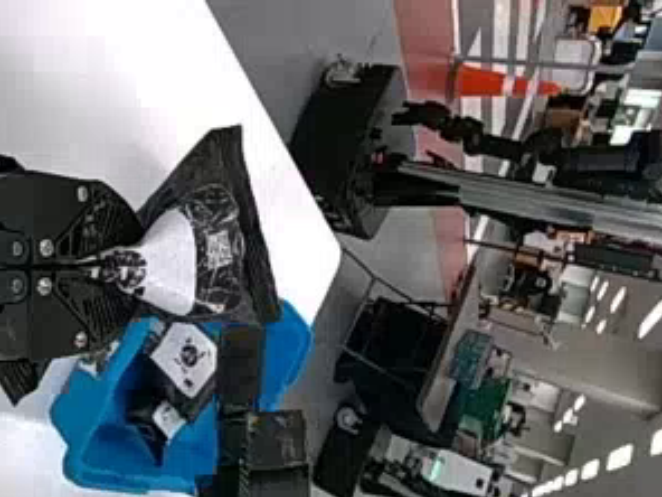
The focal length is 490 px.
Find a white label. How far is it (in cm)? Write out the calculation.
Position in the image: (186, 352)
Opposite edges: (168, 376), (206, 338)
Span in the image = sqrt((206 - 168)^2 + (376 - 338)^2) = 54 px
Physical span: about 5.4 cm
Depth = focal length * physical span / span in the image = 490 * 5.4 / 54 = 49.0 cm
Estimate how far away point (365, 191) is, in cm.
195.3
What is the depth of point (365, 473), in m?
3.34
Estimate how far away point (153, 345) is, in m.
0.46
